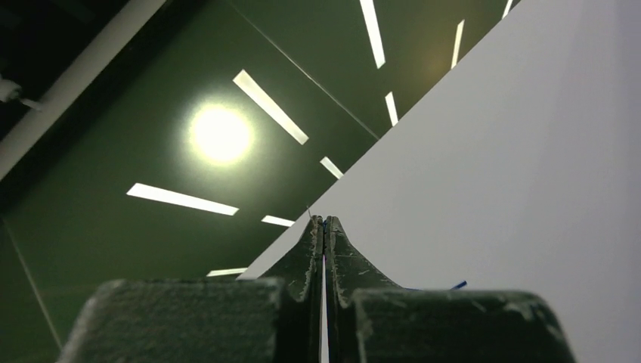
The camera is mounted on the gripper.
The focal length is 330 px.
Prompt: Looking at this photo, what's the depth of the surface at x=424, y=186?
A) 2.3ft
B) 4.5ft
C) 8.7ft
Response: A

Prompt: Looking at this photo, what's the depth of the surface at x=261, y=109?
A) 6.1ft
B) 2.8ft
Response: A

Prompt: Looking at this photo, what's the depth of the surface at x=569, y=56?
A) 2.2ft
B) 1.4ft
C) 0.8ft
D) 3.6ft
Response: A

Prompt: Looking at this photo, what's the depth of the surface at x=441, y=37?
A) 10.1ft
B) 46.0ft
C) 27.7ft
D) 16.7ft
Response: A

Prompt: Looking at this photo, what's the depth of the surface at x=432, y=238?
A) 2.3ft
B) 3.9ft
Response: A

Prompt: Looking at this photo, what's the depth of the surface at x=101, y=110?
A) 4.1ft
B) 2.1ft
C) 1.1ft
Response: A

